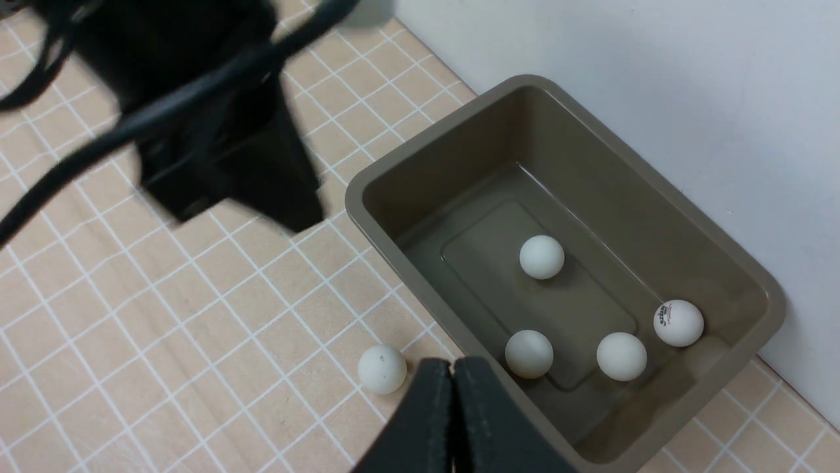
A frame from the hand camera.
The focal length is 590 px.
The table tennis ball located at (541, 253) measures 4 cm across.
The table tennis ball located at (541, 253) is at a depth of 53 cm.
